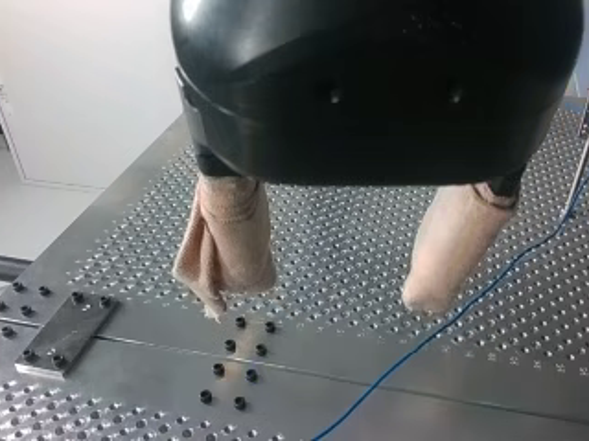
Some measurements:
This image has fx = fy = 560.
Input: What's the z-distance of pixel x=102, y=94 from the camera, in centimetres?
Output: 177.3
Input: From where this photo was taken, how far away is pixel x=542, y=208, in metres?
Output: 0.702
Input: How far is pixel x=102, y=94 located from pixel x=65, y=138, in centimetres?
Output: 24.9
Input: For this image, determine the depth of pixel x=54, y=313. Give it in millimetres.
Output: 571
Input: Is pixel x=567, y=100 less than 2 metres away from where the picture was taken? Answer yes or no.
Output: yes
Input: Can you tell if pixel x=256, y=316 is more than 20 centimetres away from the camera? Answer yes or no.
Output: yes
